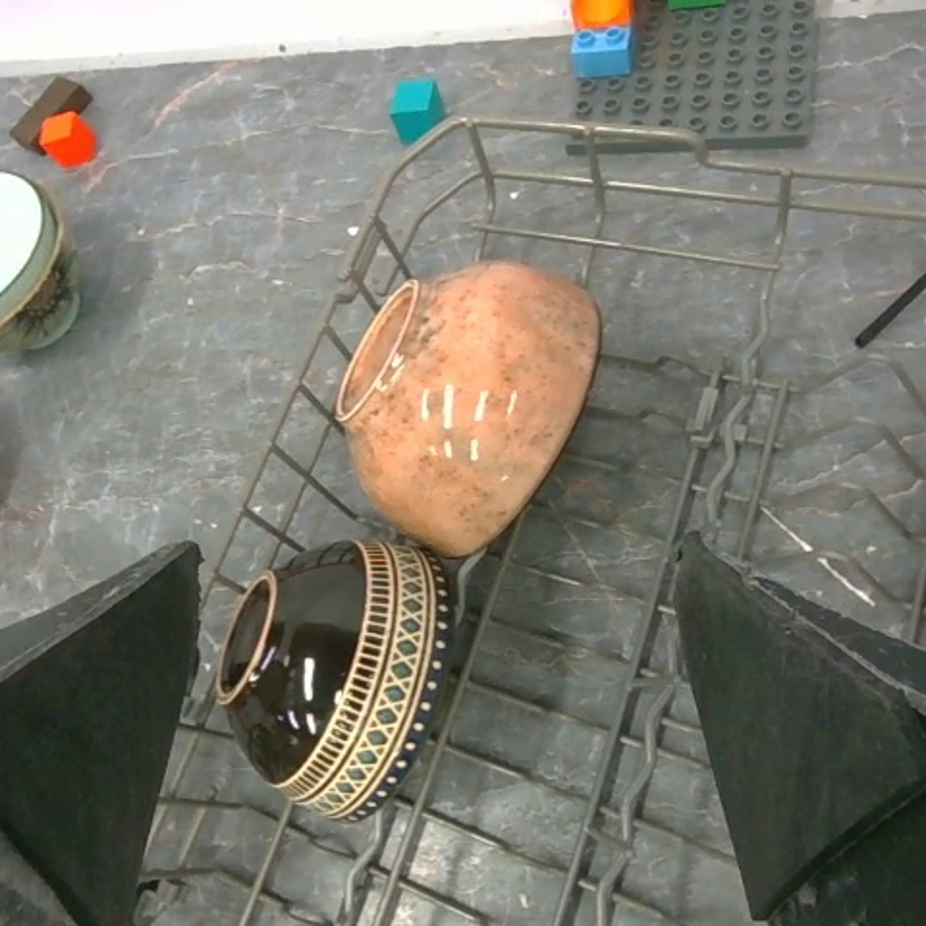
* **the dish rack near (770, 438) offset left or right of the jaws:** right: 0.147 m
